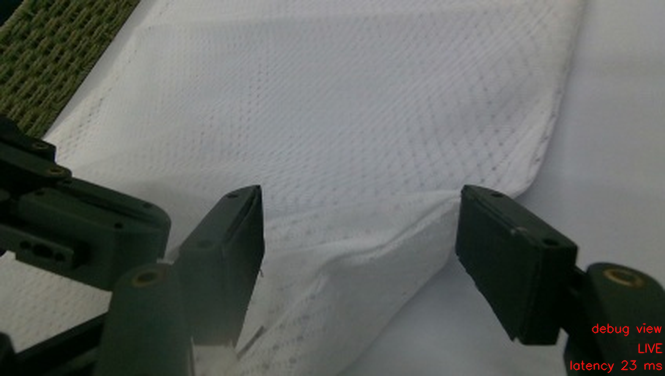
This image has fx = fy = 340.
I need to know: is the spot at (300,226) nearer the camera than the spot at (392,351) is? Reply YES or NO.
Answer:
NO
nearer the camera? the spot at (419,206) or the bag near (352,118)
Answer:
the spot at (419,206)
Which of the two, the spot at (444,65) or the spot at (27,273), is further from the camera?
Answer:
the spot at (27,273)
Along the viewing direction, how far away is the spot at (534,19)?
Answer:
17.2 cm
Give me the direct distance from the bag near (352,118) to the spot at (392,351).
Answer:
12.0 cm
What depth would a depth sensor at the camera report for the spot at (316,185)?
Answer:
18.1 cm
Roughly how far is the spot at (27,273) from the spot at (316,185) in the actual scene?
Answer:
23.7 cm
